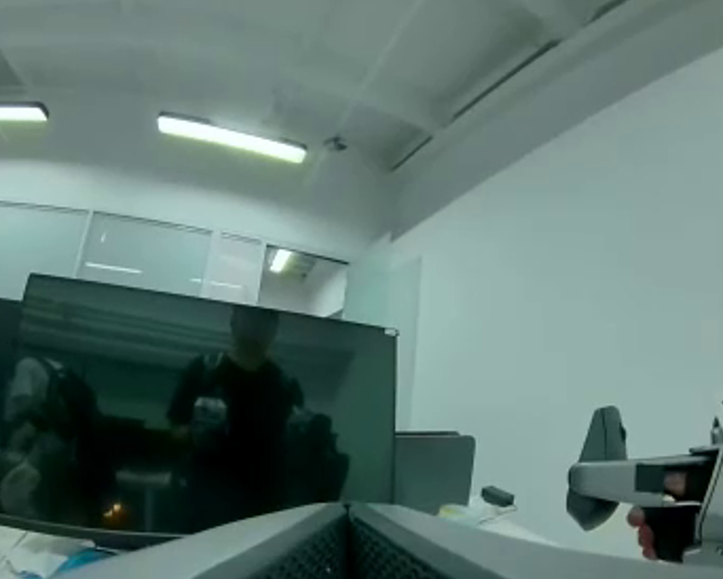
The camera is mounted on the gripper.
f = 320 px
Q: Which one's nearer, the spot at [415, 165] or the spot at [233, 258]? Tell me briefly.
A: Pretty sure it's the spot at [233, 258].
Q: I'm trying to figure out if the spot at [79, 260] or the spot at [516, 478] is closer to the camera. Which? Tell me briefly.
A: I'd say the spot at [516, 478].
Q: how far away is the spot at [242, 244] from the camera in this shot
Tell me briefly.
A: The spot at [242, 244] sits about 11.5 feet away.
Q: Identify the one closer to the camera: the spot at [328, 275] or the spot at [425, 404]. Tell me briefly.
A: Closer: the spot at [425, 404]
